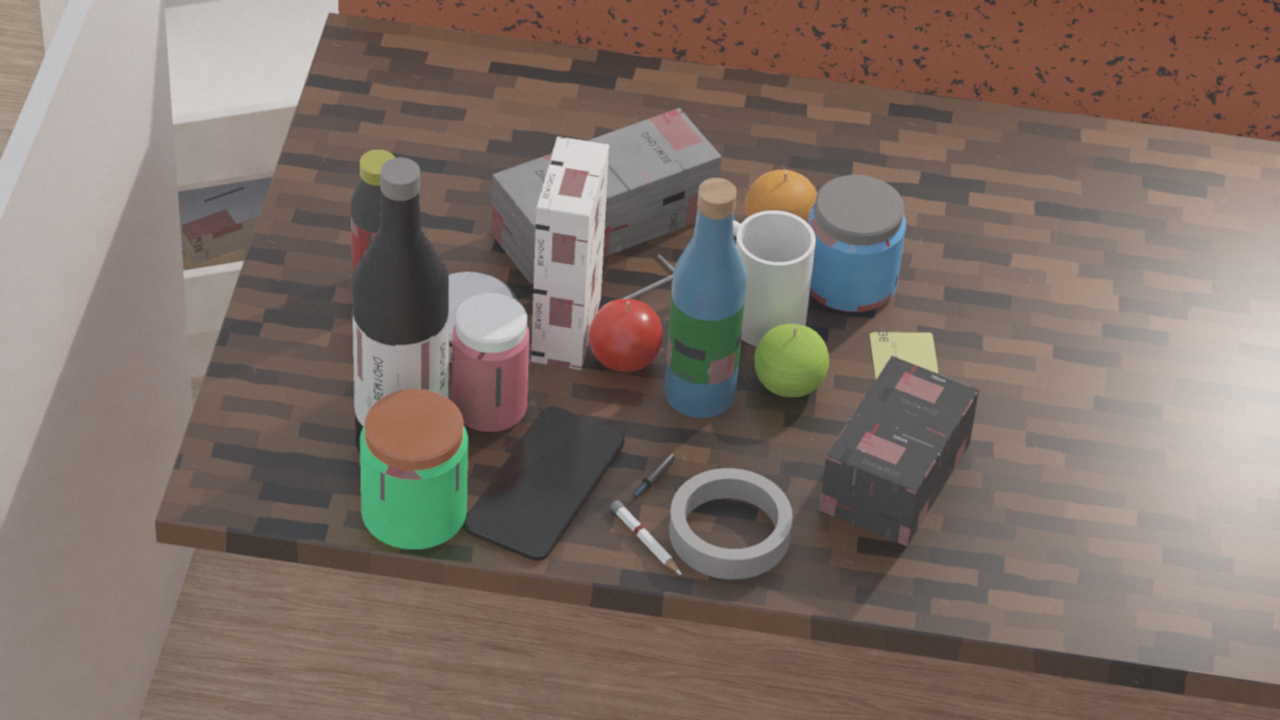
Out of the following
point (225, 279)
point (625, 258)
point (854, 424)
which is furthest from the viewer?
point (225, 279)

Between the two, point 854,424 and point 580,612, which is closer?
point 854,424

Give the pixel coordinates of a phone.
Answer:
(544,483)

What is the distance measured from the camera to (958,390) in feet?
8.929

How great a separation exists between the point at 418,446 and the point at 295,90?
41.79 inches

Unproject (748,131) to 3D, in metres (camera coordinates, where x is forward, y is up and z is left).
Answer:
(3.031, 0.208, -0.099)

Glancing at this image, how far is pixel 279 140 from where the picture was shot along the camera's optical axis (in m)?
3.457

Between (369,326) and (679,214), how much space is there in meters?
0.413

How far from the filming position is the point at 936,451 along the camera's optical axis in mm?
2673

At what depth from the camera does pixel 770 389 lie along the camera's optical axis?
9.129ft

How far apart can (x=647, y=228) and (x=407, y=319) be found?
0.381 m

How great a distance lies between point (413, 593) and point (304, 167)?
804 millimetres

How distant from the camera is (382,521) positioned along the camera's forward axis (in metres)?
2.642

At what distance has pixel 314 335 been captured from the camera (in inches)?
111.18

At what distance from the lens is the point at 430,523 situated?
8.650 ft

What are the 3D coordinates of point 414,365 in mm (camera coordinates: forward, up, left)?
(2631, -4, 179)

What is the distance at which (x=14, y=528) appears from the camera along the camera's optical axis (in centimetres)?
287.8

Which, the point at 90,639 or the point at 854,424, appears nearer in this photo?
the point at 854,424
